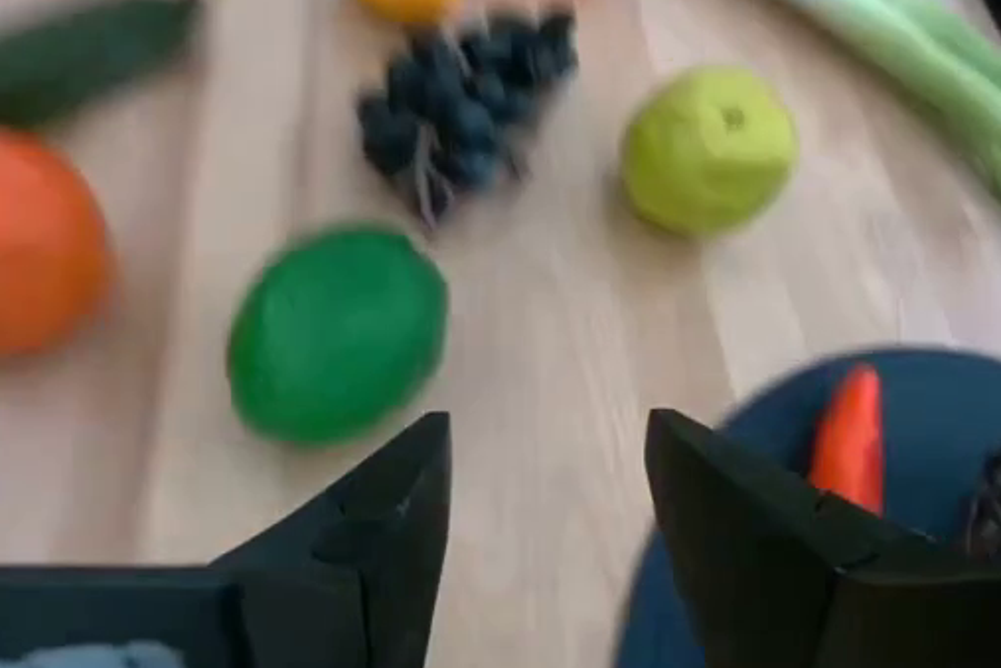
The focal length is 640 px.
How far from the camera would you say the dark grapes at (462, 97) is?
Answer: 26.3 cm
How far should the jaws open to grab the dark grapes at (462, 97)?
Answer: 7.4 cm
